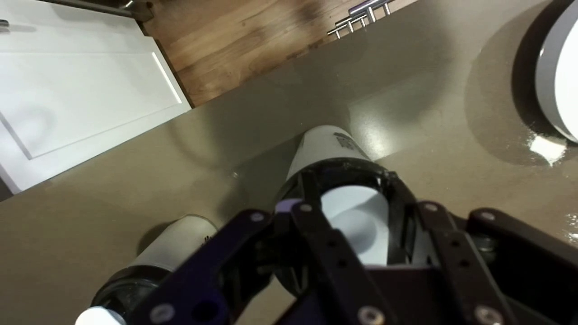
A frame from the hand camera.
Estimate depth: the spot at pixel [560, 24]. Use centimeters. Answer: 28.8
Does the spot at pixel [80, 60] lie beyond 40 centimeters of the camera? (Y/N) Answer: Y.
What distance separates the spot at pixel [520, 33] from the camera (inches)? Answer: 13.0
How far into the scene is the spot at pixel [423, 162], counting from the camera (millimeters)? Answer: 378
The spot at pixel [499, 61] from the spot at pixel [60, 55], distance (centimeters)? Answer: 79.4
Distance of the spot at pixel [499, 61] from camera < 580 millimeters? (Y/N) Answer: Y.
